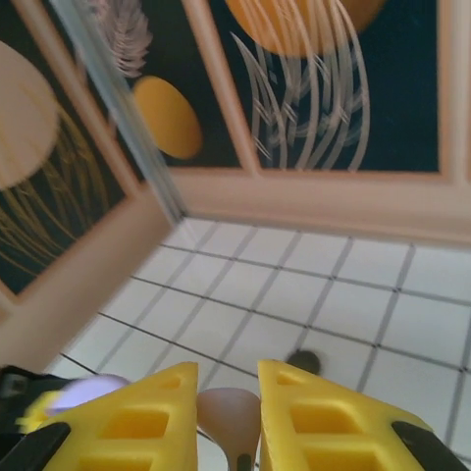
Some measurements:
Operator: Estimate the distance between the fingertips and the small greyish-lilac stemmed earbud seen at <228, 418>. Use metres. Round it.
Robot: 0.01
